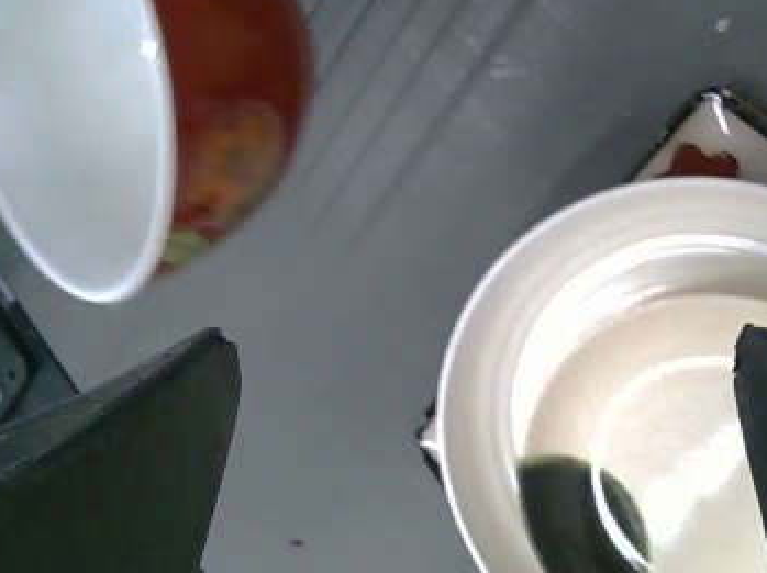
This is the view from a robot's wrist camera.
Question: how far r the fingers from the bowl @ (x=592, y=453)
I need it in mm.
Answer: about 197 millimetres

